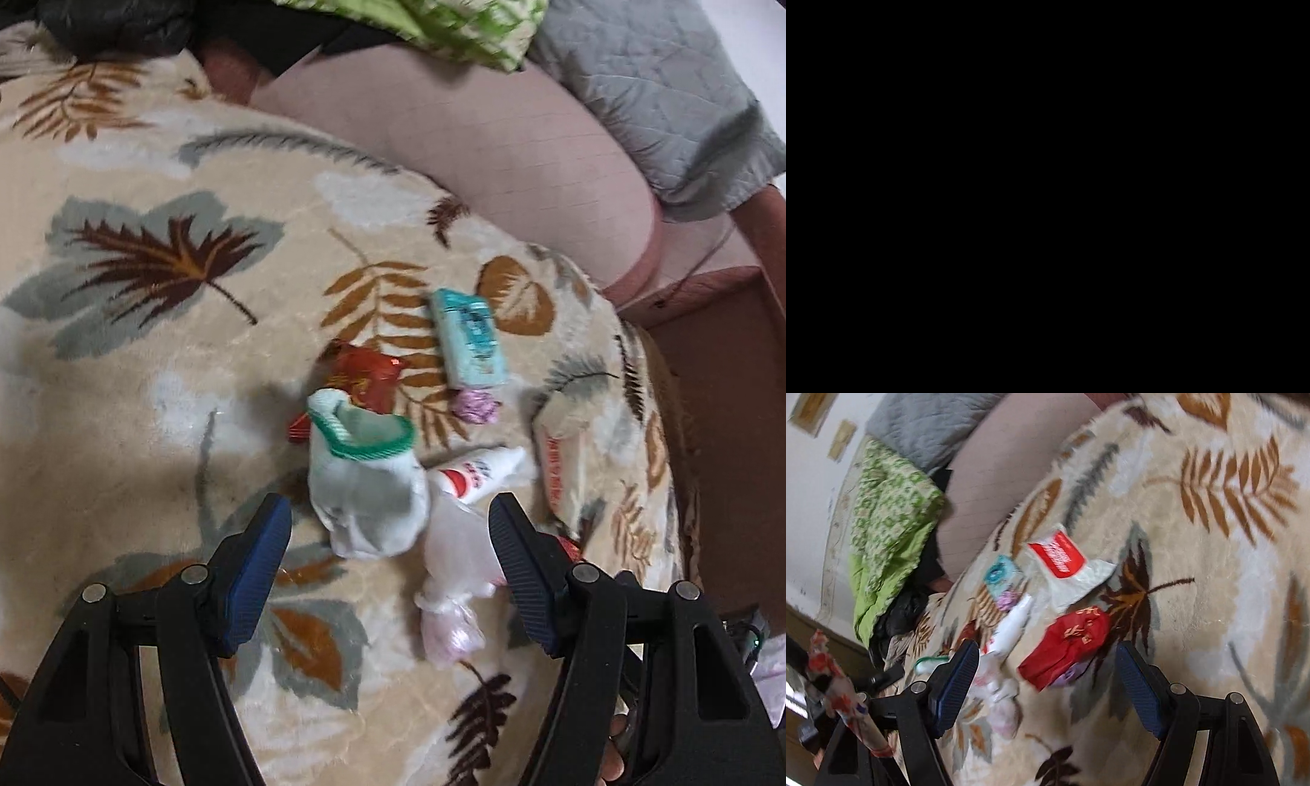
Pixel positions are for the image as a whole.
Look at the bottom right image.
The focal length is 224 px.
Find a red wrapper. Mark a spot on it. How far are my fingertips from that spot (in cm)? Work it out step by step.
Where the fingertips would meet: pixel (1048, 645), depth ≈ 12.9 cm
Red wrapper: pixel (1068, 648), depth ≈ 17.2 cm
Forward = object depth - fingertip depth = 17.2 - 12.9 = 4.3 cm
Right of the fingertips ≈ 1.6 cm
Down from the fingertips ≈ 1.5 cm
Distance = √(forward² + right² + down²) = √(4.3² + 1.6² + 1.5²) = 4.8 cm
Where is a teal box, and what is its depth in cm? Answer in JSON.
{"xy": [999, 573], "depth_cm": 33.7}
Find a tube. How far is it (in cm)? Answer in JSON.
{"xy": [1014, 623], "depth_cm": 25.6}
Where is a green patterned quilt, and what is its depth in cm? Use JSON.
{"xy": [887, 520], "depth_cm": 48.7}
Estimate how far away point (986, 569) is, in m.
0.431
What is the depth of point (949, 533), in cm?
53.8
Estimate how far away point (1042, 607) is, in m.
0.255
